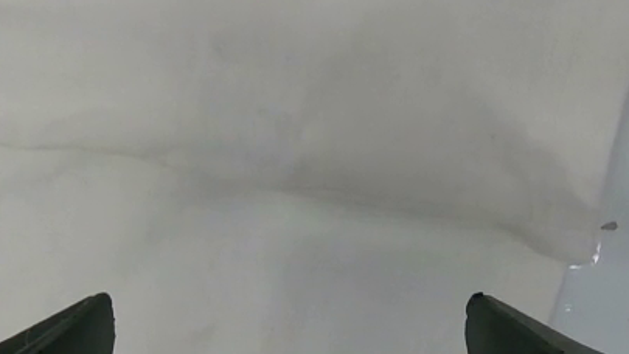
- What distance is the cloth located at <289, 103> from the camera at? Reply in plain English.
- Measured from the camera, the cloth located at <289, 103> is 20.3cm away.
